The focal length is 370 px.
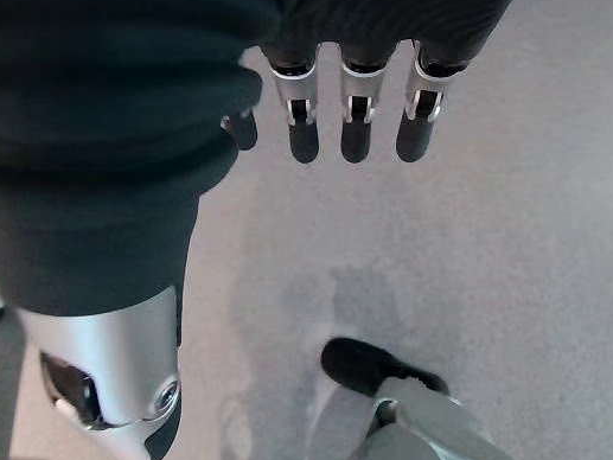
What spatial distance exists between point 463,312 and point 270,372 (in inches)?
12.30

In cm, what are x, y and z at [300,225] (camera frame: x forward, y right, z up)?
(62.5, -0.9, 0.7)

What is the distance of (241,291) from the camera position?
608 millimetres

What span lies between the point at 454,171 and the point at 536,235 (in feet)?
0.53

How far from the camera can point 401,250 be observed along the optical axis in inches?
23.74

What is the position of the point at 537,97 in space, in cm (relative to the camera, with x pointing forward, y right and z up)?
(63.6, 39.4, 22.5)

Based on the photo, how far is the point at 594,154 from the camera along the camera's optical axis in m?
0.61

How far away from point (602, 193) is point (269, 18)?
716 millimetres

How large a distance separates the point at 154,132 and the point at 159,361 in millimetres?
64

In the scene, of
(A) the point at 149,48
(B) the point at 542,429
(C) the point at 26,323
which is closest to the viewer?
(A) the point at 149,48

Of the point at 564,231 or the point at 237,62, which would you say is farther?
the point at 564,231

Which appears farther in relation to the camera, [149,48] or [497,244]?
[497,244]

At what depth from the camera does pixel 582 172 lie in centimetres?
60.5

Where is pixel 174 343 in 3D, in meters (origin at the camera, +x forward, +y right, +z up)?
(0.104, -0.036, -0.031)

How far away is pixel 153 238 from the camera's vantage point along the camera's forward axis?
3.02 inches

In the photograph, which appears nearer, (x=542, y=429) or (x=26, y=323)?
(x=26, y=323)

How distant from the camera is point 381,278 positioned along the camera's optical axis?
59.7cm

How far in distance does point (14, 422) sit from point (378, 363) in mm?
571

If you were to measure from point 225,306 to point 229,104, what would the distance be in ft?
1.85

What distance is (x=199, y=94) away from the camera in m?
0.07

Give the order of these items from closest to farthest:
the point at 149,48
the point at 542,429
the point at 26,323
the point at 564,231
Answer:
the point at 149,48
the point at 26,323
the point at 542,429
the point at 564,231

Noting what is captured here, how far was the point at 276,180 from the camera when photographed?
643 mm

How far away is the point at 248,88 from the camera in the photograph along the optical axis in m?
0.07
